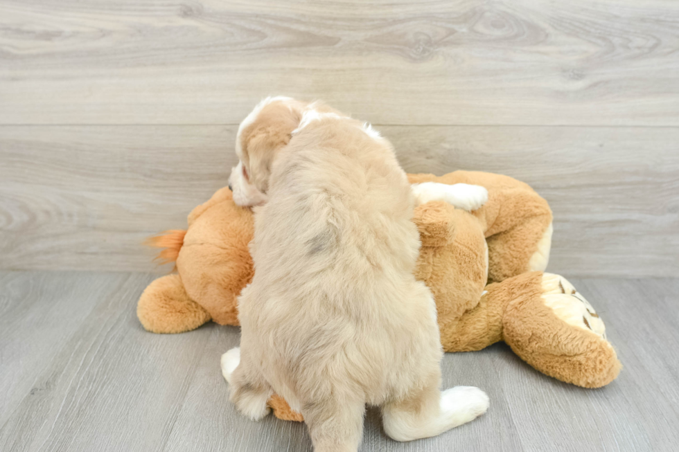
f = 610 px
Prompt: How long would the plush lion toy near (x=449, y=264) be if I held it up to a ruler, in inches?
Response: 16.9

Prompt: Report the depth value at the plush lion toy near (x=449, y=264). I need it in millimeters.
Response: 573

